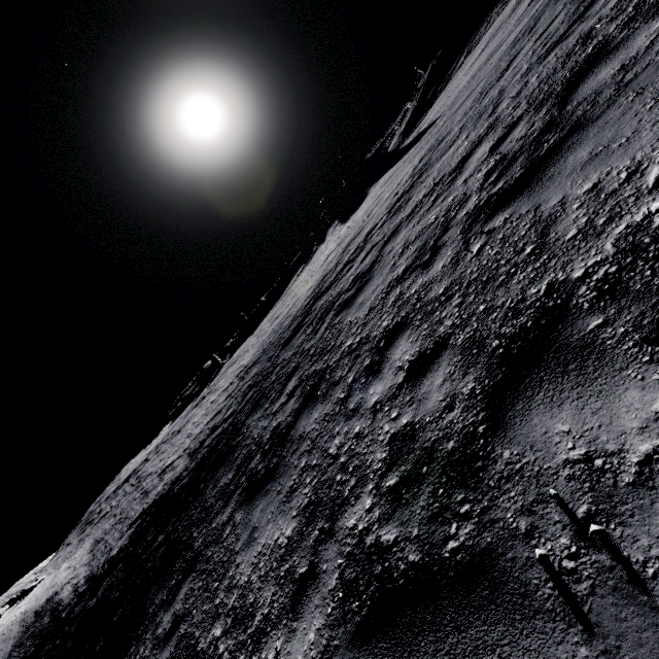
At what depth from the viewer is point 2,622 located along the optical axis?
17.6 metres

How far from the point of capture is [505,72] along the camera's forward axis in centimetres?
778

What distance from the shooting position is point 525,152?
4121 mm

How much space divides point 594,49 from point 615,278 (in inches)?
164

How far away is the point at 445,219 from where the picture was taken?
5180 mm

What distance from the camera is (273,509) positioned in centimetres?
455

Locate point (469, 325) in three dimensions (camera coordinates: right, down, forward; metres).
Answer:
(1.29, -0.03, 3.05)

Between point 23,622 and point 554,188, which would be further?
point 23,622

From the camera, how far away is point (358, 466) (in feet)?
10.9

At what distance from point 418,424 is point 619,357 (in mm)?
1525

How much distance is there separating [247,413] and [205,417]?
9.01 metres

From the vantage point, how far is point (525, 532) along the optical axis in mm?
1672

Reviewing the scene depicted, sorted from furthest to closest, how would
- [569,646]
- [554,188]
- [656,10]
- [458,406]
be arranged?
[656,10]
[554,188]
[458,406]
[569,646]

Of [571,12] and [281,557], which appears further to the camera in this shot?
[571,12]

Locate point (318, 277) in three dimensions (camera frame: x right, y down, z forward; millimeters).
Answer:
(-475, -2285, 14477)

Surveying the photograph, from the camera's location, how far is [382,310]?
520cm

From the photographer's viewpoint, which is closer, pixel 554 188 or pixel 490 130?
pixel 554 188

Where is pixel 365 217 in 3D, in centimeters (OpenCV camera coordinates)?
(150, -471, 1389)

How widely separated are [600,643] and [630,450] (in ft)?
2.50

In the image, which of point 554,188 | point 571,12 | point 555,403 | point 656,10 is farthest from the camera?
point 571,12

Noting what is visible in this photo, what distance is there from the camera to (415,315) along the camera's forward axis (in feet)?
13.5

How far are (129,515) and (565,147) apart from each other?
67.6 feet

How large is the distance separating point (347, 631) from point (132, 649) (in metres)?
7.02
